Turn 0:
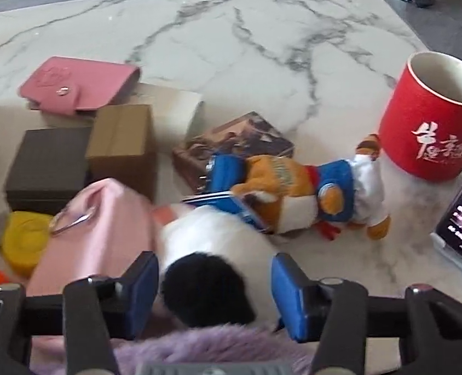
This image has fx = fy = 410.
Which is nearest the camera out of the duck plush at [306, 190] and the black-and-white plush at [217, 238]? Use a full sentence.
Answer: Comparing how far the duck plush at [306, 190] and the black-and-white plush at [217, 238] are from the camera, the nearer is the black-and-white plush.
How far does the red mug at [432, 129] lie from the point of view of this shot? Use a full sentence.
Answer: The red mug at [432, 129] has a depth from the camera of 305 millimetres.
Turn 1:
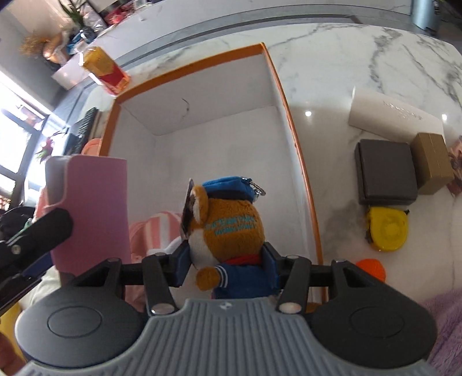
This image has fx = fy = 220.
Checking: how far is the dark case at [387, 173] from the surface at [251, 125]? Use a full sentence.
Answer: The actual distance between the dark case at [387, 173] and the surface at [251, 125] is close to 196 millimetres.
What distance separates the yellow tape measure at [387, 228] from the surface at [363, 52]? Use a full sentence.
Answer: The actual distance between the yellow tape measure at [387, 228] and the surface at [363, 52] is close to 342 millimetres.
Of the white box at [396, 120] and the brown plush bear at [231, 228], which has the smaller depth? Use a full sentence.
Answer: Between the white box at [396, 120] and the brown plush bear at [231, 228], the lens is nearest to the brown plush bear.
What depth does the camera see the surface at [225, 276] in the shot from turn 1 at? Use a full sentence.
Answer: The depth of the surface at [225, 276] in the shot from turn 1 is 110 millimetres.
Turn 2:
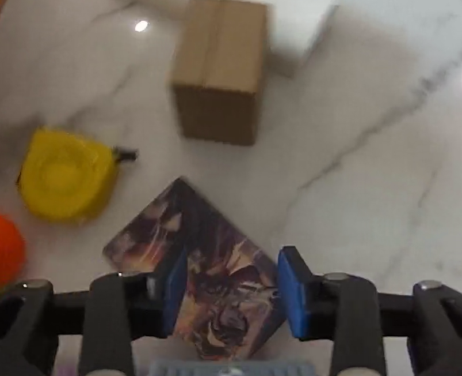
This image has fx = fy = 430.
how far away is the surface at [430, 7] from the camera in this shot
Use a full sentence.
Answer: The z-distance from the camera to the surface at [430, 7] is 289 millimetres.
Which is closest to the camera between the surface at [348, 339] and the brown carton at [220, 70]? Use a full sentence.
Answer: Of the surface at [348, 339] and the brown carton at [220, 70], the one in front from the camera's view is the surface at [348, 339].
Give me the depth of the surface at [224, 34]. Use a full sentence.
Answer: In this image, the depth of the surface at [224, 34] is roughly 206 millimetres.
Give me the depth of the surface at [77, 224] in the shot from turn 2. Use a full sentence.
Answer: From where the picture was taken, the surface at [77, 224] in the shot from turn 2 is about 233 millimetres away.
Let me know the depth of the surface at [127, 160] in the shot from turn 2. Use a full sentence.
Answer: The distance between the lens and the surface at [127, 160] in the shot from turn 2 is 240 millimetres.
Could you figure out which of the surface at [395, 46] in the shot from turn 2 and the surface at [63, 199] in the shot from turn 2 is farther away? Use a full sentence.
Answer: Comparing the surface at [63, 199] in the shot from turn 2 and the surface at [395, 46] in the shot from turn 2, the more distant object is the surface at [395, 46] in the shot from turn 2.
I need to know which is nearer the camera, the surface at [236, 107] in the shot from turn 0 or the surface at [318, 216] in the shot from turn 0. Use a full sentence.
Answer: Measured from the camera, the closer of the surface at [236, 107] in the shot from turn 0 and the surface at [318, 216] in the shot from turn 0 is the surface at [318, 216] in the shot from turn 0.
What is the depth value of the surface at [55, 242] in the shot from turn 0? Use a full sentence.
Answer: Measured from the camera, the surface at [55, 242] in the shot from turn 0 is 256 millimetres away.
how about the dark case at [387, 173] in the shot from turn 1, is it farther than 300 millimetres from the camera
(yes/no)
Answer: no
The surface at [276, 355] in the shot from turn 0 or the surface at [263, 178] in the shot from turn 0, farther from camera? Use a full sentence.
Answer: Between the surface at [263, 178] in the shot from turn 0 and the surface at [276, 355] in the shot from turn 0, the one that lies farther from the camera is the surface at [263, 178] in the shot from turn 0.
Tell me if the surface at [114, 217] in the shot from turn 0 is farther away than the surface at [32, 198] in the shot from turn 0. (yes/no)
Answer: no
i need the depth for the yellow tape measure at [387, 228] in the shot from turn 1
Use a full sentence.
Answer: The range from the camera to the yellow tape measure at [387, 228] in the shot from turn 1 is 190 millimetres.
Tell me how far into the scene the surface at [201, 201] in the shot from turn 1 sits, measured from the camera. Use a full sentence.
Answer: As far as I can tell, the surface at [201, 201] in the shot from turn 1 is 119 millimetres from the camera.
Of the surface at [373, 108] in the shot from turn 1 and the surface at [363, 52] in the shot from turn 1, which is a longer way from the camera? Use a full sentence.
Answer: Of the surface at [373, 108] in the shot from turn 1 and the surface at [363, 52] in the shot from turn 1, the one with the larger depth is the surface at [363, 52] in the shot from turn 1.
